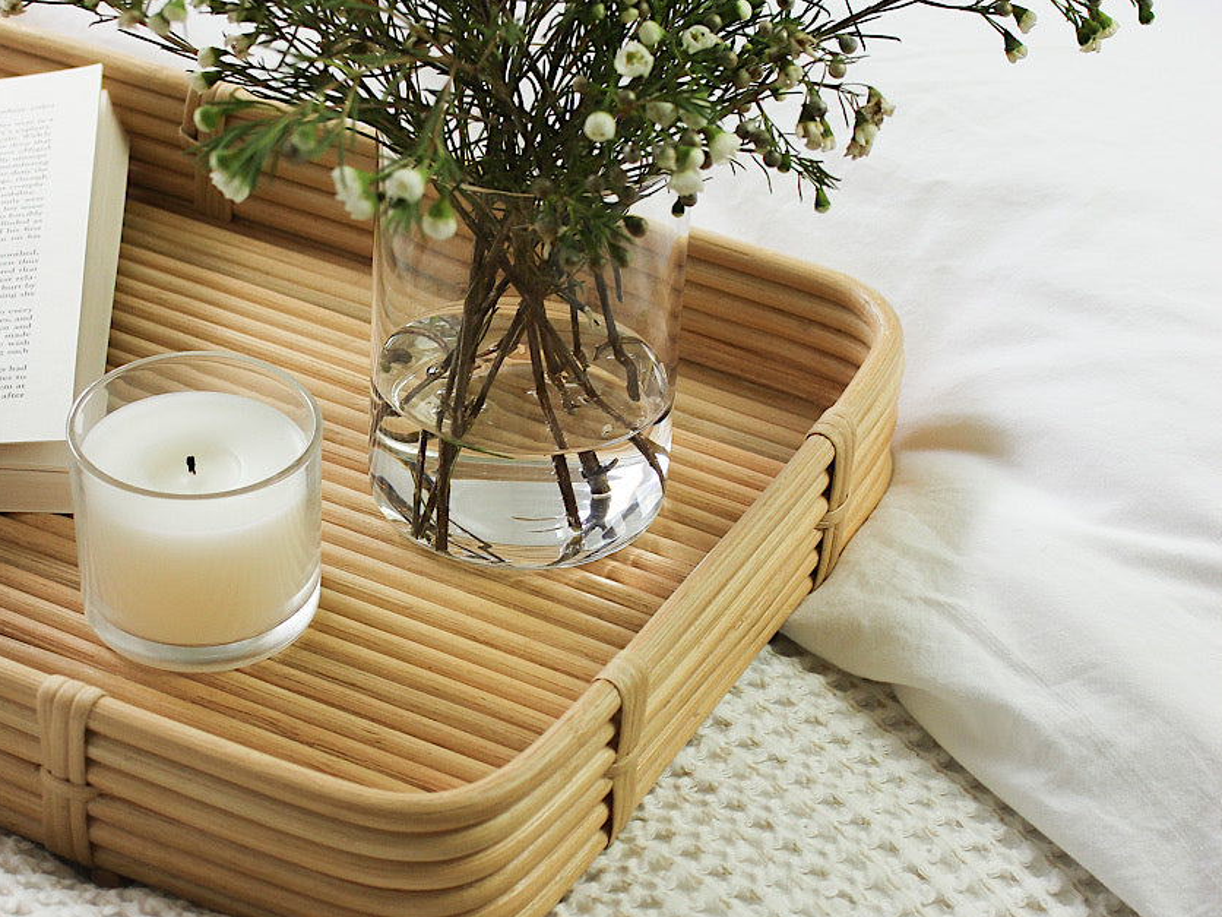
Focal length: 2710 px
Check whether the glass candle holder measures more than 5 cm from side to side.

Yes.

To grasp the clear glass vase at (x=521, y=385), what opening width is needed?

10.3 cm.

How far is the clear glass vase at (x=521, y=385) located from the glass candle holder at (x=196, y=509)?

12.0 cm.

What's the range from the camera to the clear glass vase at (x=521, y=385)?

91.3 cm.

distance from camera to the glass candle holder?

86.9 cm.

